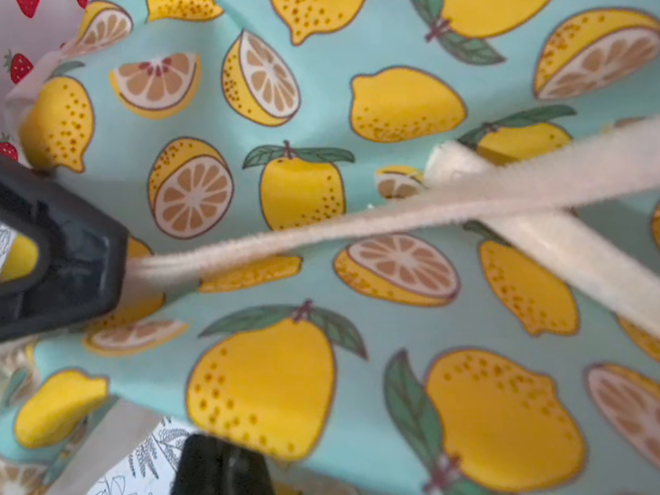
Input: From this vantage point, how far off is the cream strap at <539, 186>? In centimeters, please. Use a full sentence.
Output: The camera is separated from the cream strap at <539, 186> by 11.8 centimetres.
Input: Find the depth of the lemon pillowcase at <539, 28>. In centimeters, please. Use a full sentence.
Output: In camera coordinates, the lemon pillowcase at <539, 28> has a depth of 12.2 centimetres.
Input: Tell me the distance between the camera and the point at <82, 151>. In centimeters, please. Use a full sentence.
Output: The point at <82, 151> lies at roughly 11.3 centimetres from the camera.
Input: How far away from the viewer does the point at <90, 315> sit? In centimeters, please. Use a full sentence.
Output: Relative to the camera, the point at <90, 315> sits at a depth of 8.9 centimetres.
